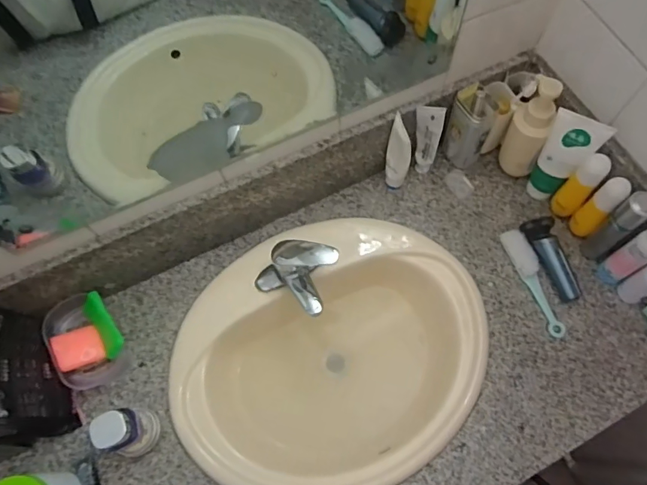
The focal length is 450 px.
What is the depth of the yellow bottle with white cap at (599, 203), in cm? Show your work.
Edge pixels: (572, 234), (627, 179)
Physical span across the line of sight: about 13.3 cm
Span in pixels = sqrt((627 - 572)^2 + (234 - 179)^2) = 78 px
Distance from the camera = focal length * physical span / span in pixels = 450 * 13.3 / 78 = 76.7 cm
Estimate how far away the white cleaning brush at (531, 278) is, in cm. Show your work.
Edge pixels: (508, 230), (564, 335)
Physical span across the line of sight: about 20.7 cm
Span in pixels = sqrt((564 - 508)^2 + (335 - 230)^2) = 119 px
Distance from the camera = focal length * physical span / span in pixels = 450 * 20.7 / 119 = 78.3 cm
